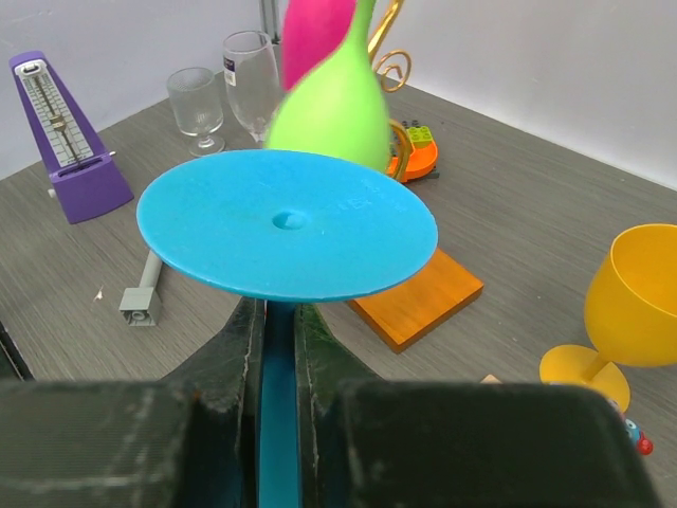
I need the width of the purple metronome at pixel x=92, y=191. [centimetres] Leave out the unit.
6.8

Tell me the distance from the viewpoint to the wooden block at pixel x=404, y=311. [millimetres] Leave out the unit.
462

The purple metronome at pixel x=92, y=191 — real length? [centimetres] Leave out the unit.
20.8

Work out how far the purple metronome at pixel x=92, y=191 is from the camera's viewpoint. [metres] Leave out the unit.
0.601

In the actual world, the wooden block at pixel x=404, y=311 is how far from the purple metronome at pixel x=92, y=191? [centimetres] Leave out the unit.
42.5

